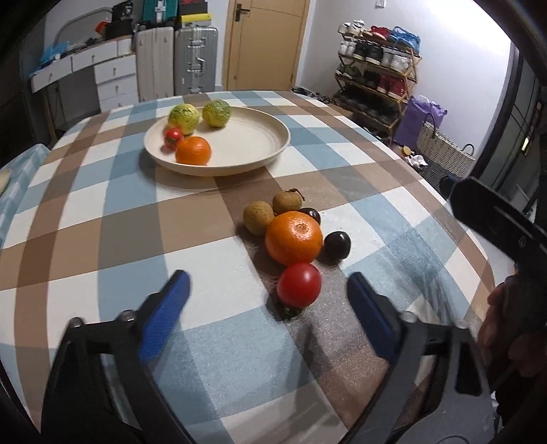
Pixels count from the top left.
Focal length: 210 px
i need the depth for the point at (302, 162)
Measure in centimeters. Digits only.
33.9

Looking at this photo, is the point at (100, 310) farther from the camera than the point at (407, 273)?
No.

what's the real distance the point at (407, 273) to the point at (272, 130)
Measure in centimeters. Digits only.
33.0

Depth estimate for the point at (186, 261), please. Measure in centimeters. Digits only.
18.8

What's the spatial distance between the point at (331, 103) and the point at (302, 162)? Measure in centimeters. Digits only.
223.9

